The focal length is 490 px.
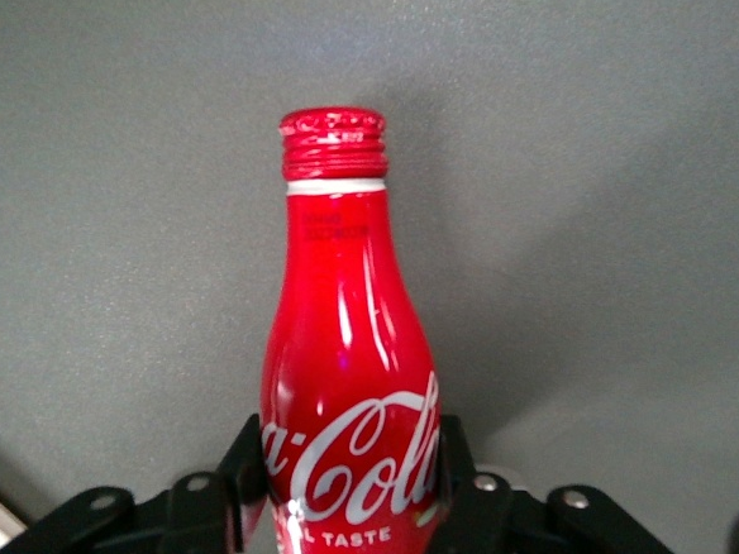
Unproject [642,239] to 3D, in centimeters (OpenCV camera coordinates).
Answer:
(8.8, -1.2, 15.4)

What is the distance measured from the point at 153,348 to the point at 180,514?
8.8 centimetres

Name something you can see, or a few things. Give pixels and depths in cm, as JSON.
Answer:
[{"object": "bottle", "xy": [346, 372], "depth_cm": 11.7}]

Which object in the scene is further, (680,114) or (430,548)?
(680,114)

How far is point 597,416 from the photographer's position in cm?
16.6

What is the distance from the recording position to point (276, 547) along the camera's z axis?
18.3 cm

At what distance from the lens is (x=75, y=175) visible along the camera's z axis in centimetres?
16.3

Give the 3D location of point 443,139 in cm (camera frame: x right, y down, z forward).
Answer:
(2.3, -4.3, 15.3)

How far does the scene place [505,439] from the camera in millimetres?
169

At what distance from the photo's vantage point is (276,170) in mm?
158

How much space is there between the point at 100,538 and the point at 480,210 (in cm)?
12.9

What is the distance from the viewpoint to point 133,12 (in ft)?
0.500

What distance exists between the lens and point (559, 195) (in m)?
0.153

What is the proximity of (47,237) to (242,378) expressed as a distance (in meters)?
0.082

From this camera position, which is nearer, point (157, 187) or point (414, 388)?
point (414, 388)

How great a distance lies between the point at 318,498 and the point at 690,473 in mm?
134

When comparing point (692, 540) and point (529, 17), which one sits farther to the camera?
point (692, 540)

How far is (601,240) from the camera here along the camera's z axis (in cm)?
15.5
